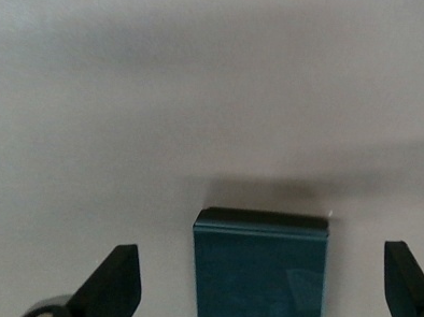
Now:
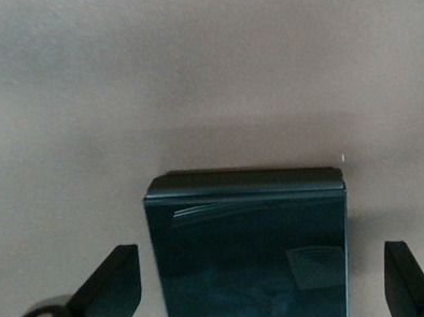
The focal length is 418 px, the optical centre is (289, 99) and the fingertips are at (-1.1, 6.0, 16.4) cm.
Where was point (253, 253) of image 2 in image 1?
[262, 271]
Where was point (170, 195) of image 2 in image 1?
[211, 224]
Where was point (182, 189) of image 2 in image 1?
[219, 222]
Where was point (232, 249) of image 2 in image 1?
[248, 266]
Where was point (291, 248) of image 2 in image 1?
[289, 269]
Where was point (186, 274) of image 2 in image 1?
[214, 281]
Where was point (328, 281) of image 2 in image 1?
[313, 295]
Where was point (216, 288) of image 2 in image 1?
[233, 292]
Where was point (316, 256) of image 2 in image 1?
[307, 276]
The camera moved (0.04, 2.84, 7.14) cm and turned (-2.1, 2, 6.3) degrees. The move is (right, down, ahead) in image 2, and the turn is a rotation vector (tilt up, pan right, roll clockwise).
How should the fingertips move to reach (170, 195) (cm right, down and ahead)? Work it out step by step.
In image 1: (211, 224)
Lens distortion: small
With the camera's turn undone = (211, 224) rotated by (2.1, -2, -6.3) degrees = (210, 217)
Parallax in x = 210 − 170 = 40 px
Pixels from centre = 210 − 289 = -79 px
Depth = (focal length × move right − pixels from centre × move ahead) / parallax = (418 × 0.04 − (-79) × 7.14) / 40 = (16.72 − (-564.06)) / 40 = 580.78 / 40 = 14.5 cm
Right of the camera = (x − centre x) × depth / focal length = (170 − 289) × 14.5 / 418 = -4.1 cm
Down from the camera = (y − centre y) × depth / focal length = (195 − 99) × 14.5 / 418 = 3.3 cm
Offset = (right, down, depth) − fingertips = (-4.1, 3.3, 14.5) − (-1.1, 6.0, 16.4) = (-3.0, -2.7, -1.9) cm
Between the fingers? no
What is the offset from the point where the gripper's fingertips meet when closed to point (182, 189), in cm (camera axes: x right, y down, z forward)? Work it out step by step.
In image 1: (219, 222)
Lens distortion: small
With the camera's turn undone = (219, 222) rotated by (2.1, -2, -6.3) degrees = (218, 214)
Parallax in x = 218 − 182 = 36 px
Pixels from centre = 218 − 289 = -71 px
Depth = (focal length × move right − pixels from centre × move ahead) / parallax = (418 × 0.04 − (-71) × 7.14) / 36 = (16.72 − (-506.94)) / 36 = 523.66 / 36 = 14.5 cm
Right of the camera = (x − centre x) × depth / focal length = (182 − 289) × 14.5 / 418 = -3.7 cm
Down from the camera = (y − centre y) × depth / focal length = (189 − 99) × 14.5 / 418 = 3.1 cm
Offset = (right, down, depth) − fingertips = (-3.7, 3.1, 14.5) − (-1.1, 6.0, 16.4) = (-2.6, -2.9, -1.9) cm
Between the fingers? no
